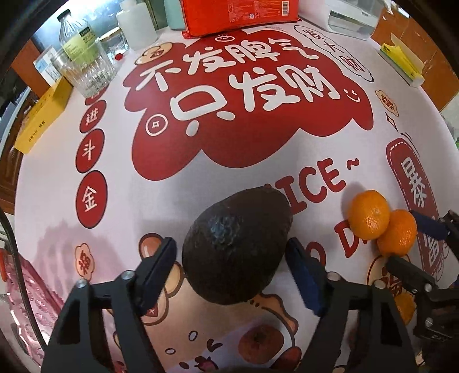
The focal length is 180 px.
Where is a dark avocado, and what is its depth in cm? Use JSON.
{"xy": [235, 244], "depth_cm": 7.4}
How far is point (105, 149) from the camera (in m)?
0.160
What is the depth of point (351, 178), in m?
0.137
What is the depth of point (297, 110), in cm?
15.9
